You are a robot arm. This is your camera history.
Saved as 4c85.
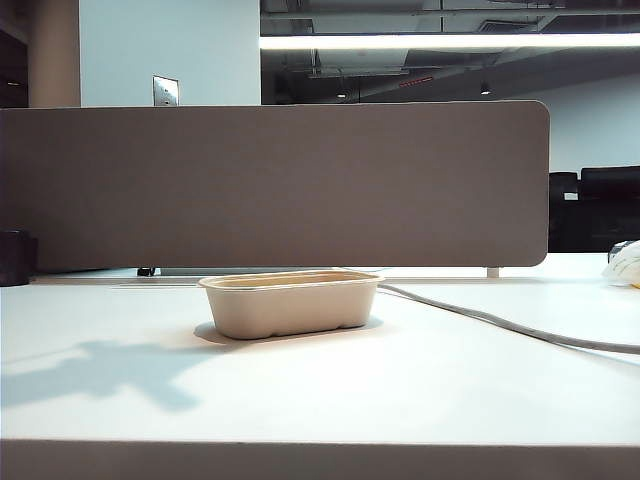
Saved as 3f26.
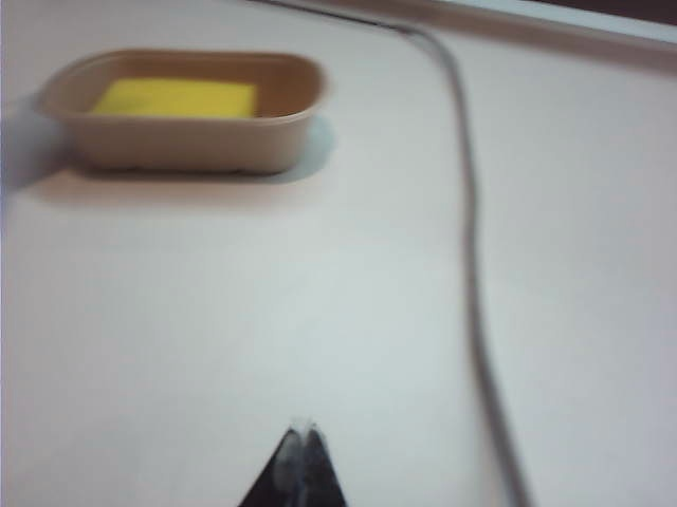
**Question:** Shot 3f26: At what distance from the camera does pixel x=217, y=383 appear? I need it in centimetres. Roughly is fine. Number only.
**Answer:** 22

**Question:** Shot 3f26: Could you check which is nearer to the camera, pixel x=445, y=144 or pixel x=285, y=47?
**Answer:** pixel x=445, y=144

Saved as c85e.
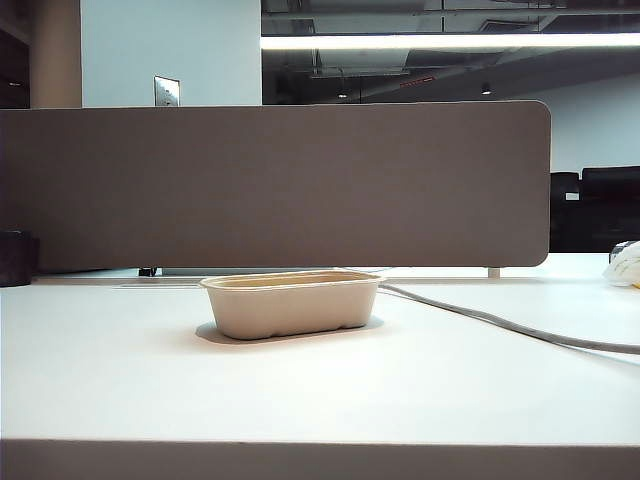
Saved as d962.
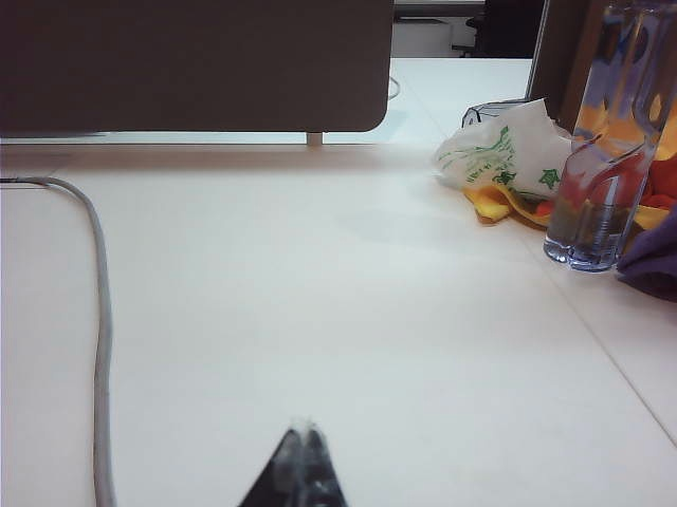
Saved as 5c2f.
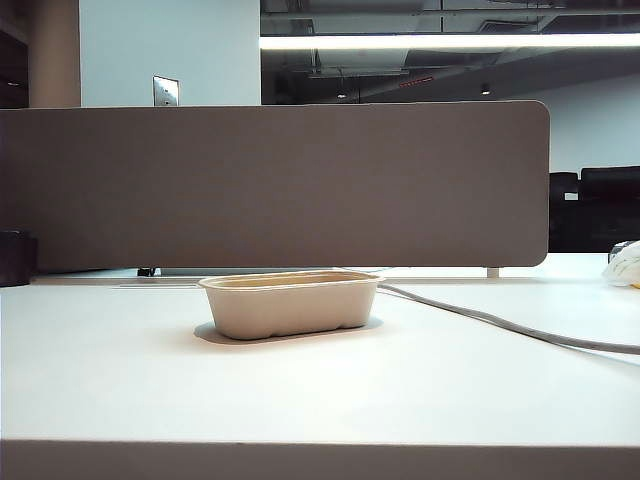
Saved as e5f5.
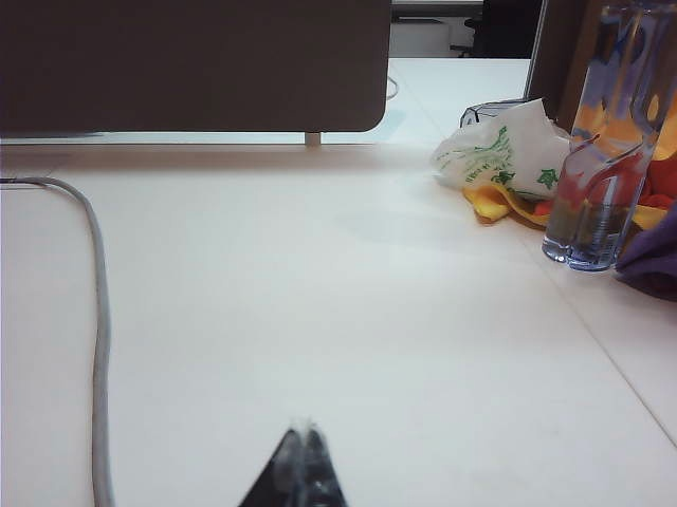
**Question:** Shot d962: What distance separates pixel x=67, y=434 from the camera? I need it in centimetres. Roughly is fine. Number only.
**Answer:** 27

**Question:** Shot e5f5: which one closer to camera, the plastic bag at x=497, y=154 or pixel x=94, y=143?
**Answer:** plastic bag at x=497, y=154

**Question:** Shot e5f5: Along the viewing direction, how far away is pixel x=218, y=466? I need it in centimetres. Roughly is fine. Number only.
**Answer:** 25

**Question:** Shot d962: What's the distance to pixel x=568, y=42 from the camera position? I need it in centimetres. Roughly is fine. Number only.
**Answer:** 60

